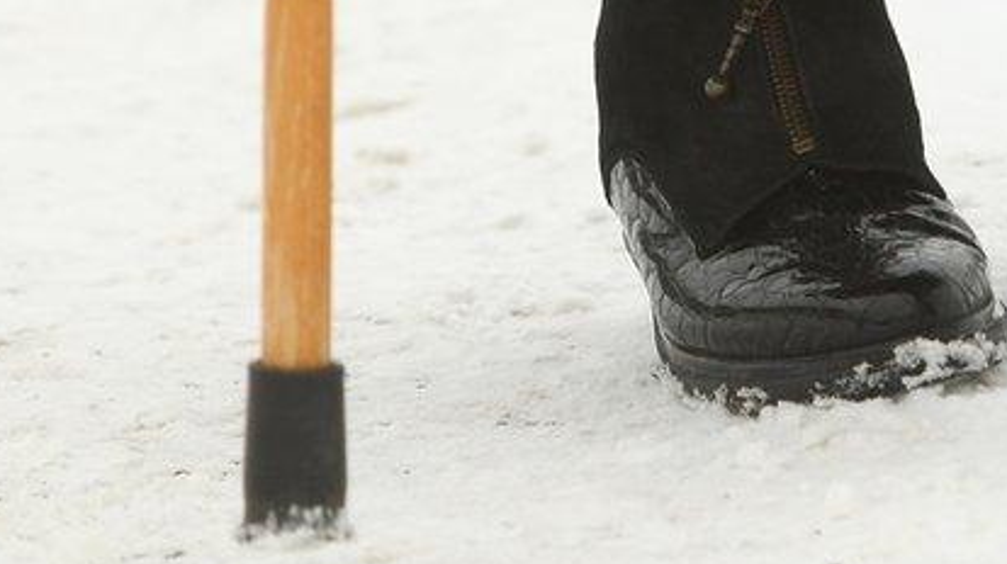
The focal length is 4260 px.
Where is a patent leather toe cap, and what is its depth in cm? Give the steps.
Location: (808, 268)
Edge pixels: (643, 268), (983, 268)
Apparent span = 983 - 643 = 340 px
Actual span ≈ 12.8 cm
Depth = focal length · actual span / apparent span = 4260 · 12.8 / 340 = 160.4 cm
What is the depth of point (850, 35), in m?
1.657
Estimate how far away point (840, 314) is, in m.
1.577
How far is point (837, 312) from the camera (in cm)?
157.8
